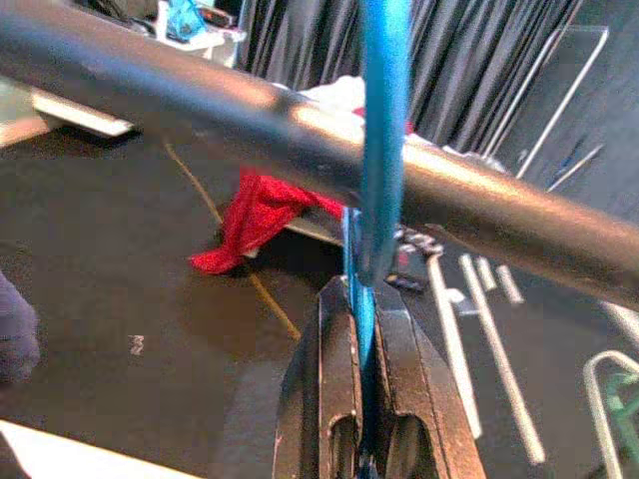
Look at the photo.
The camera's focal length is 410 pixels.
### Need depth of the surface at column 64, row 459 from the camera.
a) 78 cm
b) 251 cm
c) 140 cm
a

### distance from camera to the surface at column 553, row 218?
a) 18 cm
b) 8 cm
b

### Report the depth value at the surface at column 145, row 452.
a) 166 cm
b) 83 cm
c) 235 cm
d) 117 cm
b

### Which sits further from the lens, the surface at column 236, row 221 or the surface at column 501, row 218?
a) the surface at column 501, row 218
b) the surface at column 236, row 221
b

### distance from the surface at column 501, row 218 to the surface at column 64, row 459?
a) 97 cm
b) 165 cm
a

